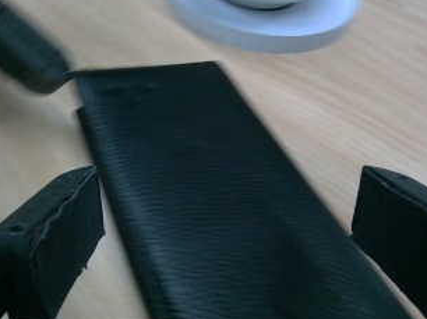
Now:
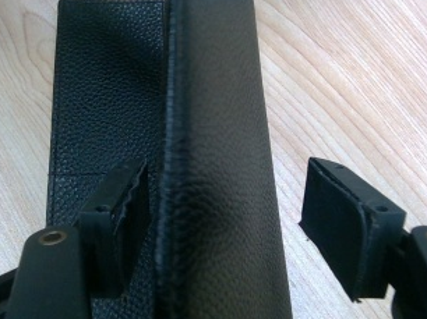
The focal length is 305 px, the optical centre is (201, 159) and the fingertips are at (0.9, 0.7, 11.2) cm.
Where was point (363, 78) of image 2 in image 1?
[392, 106]
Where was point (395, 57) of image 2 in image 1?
[409, 88]
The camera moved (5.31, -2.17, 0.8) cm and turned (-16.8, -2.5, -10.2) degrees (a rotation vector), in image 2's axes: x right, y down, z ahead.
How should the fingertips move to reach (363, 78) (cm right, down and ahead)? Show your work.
In image 1: (392, 106)
Lens distortion: small
With the camera's turn undone = (392, 106) rotated by (16.8, 2.5, 10.2) degrees = (444, 45)
Parallax in x = 444 - 363 = 81 px
Pixels from centre = 444 - 201 = 243 px
Depth = (focal length · move right - pixels from centre · move ahead) / parallax = (305 · 5.31 - 243 · 0.8) / 81 = (1619.55 - 194.4) / 81 = 1425.15 / 81 = 17.6 cm
Right of the camera = (x - centre x) · depth / focal length = (363 - 201) · 17.6 / 305 = 9.3 cm
Down from the camera = (y - centre y) · depth / focal length = (78 - 159) · 17.6 / 305 = -4.7 cm
From the fingertips = (right, down, depth) - fingertips = (9.3, -4.7, 17.6) - (0.9, 0.7, 11.2) = (8.4, -5.4, 6.4) cm
If I closed now, would that point be between the fingertips? no
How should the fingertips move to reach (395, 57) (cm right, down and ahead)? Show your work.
In image 1: (409, 88)
Lens distortion: small
With the camera's turn undone = (409, 88) rotated by (16.8, 2.5, 10.2) degrees = (472, 27)
Parallax in x = 472 - 395 = 77 px
Pixels from centre = 472 - 201 = 271 px
Depth = (focal length · move right - pixels from centre · move ahead) / parallax = (305 · 5.31 - 271 · 0.8) / 77 = (1619.55 - 216.8) / 77 = 1402.75 / 77 = 18.2 cm
Right of the camera ≈ 11.7 cm
Down from the camera ≈ -6.2 cm
From the fingertips = (right, down, depth) - fingertips = (11.7, -6.2, 18.2) - (0.9, 0.7, 11.2) = (10.8, -6.9, 7.0) cm
If I closed now, would that point be between the fingertips? no
